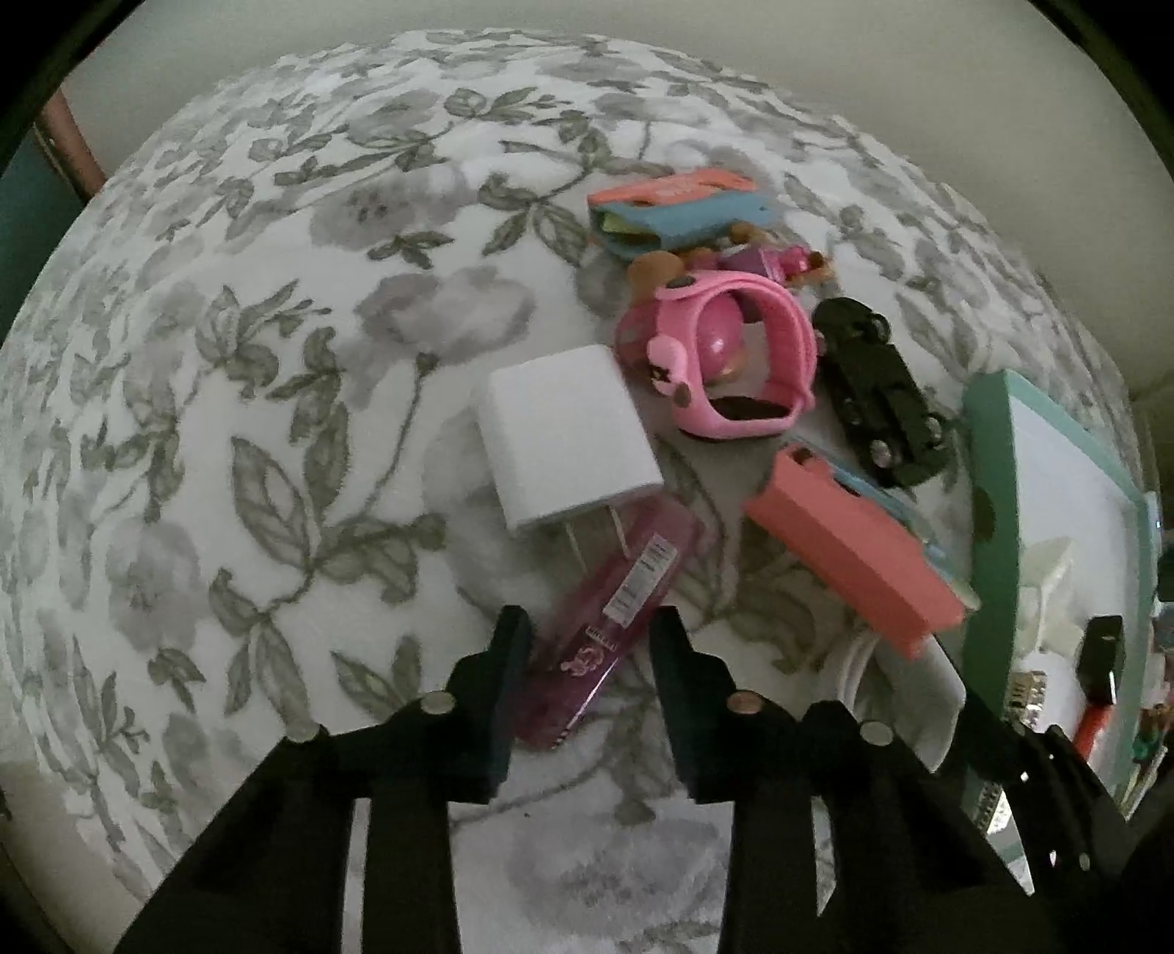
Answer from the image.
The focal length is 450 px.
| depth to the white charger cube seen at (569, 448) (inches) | 4 |
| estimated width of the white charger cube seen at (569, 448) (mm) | 41 |
